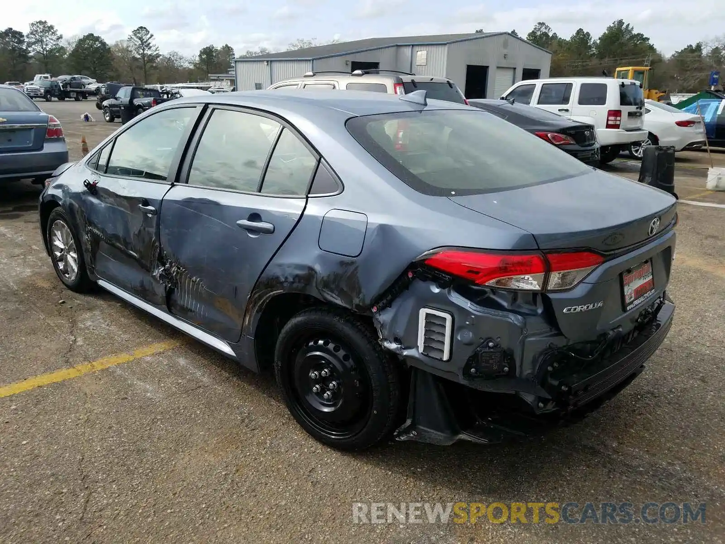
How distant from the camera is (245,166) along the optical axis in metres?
3.00

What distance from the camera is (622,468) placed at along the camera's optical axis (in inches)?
105

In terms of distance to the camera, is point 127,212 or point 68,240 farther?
point 68,240

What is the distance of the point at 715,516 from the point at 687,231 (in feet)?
18.4

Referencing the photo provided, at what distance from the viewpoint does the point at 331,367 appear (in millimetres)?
2604

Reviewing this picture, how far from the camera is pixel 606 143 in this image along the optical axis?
11648mm

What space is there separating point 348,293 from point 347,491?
34.7 inches

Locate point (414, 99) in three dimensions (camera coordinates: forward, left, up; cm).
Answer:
(327, -30, 99)

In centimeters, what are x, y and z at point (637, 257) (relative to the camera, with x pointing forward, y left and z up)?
(239, -115, 6)

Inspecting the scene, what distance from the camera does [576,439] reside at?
2.89 m

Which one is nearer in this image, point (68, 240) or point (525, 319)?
point (525, 319)

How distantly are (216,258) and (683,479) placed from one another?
2478 millimetres

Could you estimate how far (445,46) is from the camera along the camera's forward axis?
30.8 m

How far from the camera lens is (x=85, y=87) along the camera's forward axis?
49719 mm

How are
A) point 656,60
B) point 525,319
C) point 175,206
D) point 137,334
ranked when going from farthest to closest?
point 656,60, point 137,334, point 175,206, point 525,319

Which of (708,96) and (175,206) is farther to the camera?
(708,96)

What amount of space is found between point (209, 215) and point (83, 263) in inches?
76.4

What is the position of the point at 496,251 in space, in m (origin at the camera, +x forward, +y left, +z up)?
(2.07, -0.49, 0.07)

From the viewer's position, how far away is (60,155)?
801cm

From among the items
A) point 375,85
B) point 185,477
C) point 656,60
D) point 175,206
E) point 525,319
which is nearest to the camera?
point 525,319

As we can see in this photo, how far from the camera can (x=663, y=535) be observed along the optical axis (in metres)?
2.26

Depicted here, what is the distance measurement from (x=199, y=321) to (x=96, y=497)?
3.60ft

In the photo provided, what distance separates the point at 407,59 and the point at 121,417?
32.6 metres
